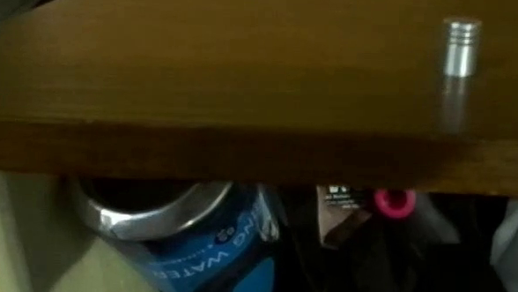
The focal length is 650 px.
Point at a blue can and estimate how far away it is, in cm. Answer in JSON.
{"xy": [193, 231], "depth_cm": 24.3}
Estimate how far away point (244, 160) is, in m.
0.167
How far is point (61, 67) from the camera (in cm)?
20.6
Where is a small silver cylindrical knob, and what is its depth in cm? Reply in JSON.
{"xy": [463, 28], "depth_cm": 20.8}
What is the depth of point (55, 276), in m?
0.241
